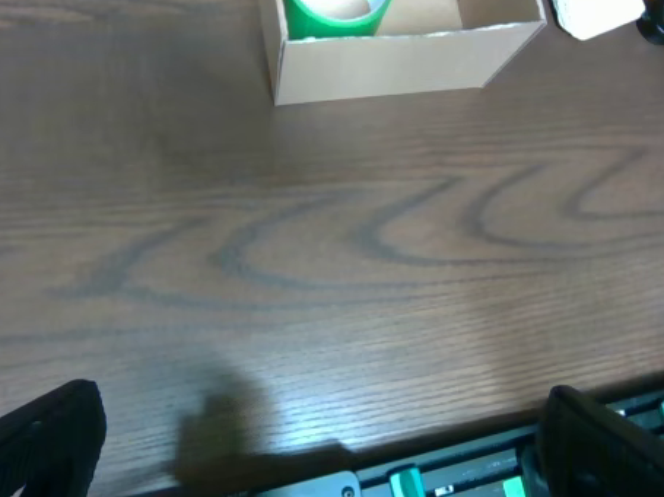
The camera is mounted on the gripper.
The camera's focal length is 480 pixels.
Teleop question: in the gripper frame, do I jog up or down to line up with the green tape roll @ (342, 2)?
up
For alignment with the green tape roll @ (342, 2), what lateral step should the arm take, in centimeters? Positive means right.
2.0
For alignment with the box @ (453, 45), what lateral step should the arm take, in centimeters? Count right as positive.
9.5
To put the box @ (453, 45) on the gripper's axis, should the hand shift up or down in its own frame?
up
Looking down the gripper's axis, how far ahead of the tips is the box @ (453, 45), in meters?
0.293
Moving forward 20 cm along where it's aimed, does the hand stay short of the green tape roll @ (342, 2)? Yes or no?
yes
